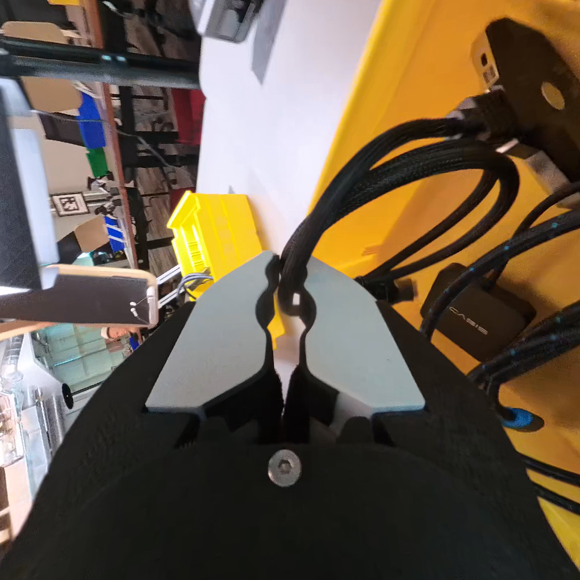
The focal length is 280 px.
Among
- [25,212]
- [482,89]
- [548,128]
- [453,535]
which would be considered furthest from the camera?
[25,212]

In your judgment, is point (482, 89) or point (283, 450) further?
point (482, 89)

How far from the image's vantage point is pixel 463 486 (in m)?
0.049

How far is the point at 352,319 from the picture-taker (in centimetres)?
8.8

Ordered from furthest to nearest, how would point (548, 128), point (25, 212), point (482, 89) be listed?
point (25, 212) → point (482, 89) → point (548, 128)

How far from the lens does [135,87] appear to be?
2786 mm

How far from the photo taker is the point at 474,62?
137 mm

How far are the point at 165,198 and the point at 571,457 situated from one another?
4274 millimetres

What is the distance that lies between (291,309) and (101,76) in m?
0.546

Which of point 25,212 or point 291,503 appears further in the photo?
point 25,212

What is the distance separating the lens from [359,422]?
0.201 ft

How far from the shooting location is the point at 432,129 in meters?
0.102

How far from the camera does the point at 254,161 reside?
0.422 meters

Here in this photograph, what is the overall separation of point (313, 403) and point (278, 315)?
1.423ft

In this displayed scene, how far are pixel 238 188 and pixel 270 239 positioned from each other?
0.127 meters

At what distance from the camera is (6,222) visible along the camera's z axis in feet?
1.084

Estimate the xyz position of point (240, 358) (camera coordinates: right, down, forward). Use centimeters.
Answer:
(-1.4, 1.8, 7.6)

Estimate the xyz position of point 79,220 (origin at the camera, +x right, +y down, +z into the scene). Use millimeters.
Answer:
(-2622, -876, 3382)

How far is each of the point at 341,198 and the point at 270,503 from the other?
83 millimetres

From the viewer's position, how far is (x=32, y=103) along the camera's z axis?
124.4 centimetres

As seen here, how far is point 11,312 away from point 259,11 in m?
0.919

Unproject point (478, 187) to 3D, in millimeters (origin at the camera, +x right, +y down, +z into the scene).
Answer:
(85, -47, 125)

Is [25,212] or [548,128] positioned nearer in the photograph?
[548,128]
